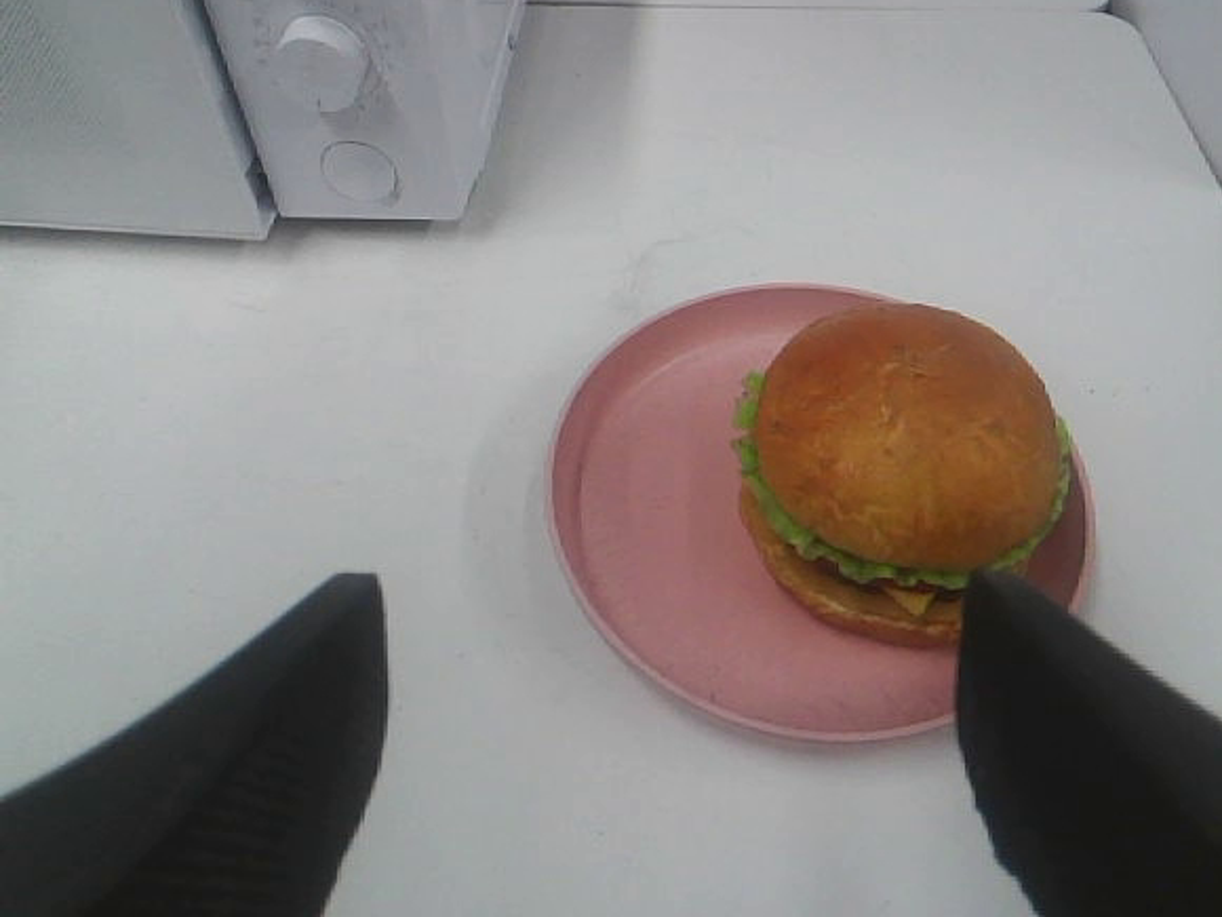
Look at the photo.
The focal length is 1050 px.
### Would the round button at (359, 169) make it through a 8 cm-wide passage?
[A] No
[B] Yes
[B]

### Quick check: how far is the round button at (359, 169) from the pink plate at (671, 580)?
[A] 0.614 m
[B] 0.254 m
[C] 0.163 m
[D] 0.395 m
[B]

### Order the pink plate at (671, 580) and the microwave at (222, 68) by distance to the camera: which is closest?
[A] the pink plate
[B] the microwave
[A]

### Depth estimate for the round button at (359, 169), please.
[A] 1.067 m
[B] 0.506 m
[B]

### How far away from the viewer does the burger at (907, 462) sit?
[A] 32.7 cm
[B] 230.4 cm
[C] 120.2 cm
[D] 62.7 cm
[A]

